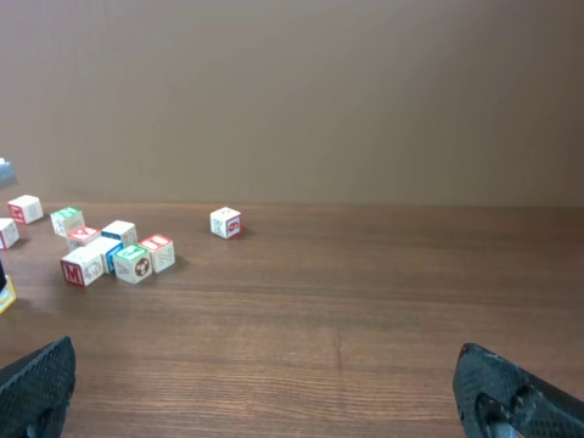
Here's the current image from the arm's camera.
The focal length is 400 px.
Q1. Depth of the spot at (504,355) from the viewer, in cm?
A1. 35.7

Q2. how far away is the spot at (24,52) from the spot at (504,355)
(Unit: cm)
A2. 68.3

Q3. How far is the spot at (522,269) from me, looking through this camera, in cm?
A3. 48.5

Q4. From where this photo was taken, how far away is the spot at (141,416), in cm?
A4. 28.1

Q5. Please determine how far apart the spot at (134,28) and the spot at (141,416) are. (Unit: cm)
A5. 48.2

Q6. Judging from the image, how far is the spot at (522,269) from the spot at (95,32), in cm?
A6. 62.8

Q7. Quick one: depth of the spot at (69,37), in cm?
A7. 52.0

